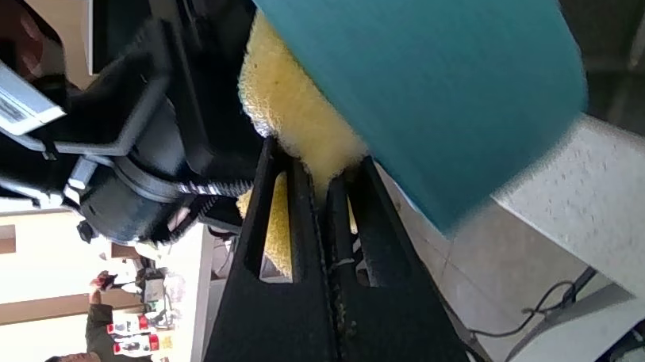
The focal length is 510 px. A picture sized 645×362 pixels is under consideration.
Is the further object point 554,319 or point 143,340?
point 143,340

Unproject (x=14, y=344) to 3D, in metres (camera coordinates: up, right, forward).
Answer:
(-1.144, -2.133, 3.366)

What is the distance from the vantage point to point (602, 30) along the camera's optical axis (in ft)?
1.893

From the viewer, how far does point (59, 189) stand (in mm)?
242

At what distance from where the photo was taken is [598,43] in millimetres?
582

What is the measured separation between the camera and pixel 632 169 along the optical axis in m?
0.394

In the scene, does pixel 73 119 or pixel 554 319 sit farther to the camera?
pixel 554 319

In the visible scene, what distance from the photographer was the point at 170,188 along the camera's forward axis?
23.7 cm

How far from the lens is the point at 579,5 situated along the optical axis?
1.811 feet

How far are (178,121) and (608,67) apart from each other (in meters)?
0.548

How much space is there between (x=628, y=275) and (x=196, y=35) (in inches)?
14.29

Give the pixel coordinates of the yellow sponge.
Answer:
[293,102]

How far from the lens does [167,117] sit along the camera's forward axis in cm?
20.7

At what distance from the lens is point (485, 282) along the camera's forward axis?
173.3cm

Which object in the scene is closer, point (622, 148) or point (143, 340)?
point (622, 148)

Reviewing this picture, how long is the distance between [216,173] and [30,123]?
0.231 feet

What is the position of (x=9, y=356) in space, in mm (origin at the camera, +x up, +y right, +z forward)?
(-1205, -2138, 3322)

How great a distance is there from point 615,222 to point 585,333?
861mm
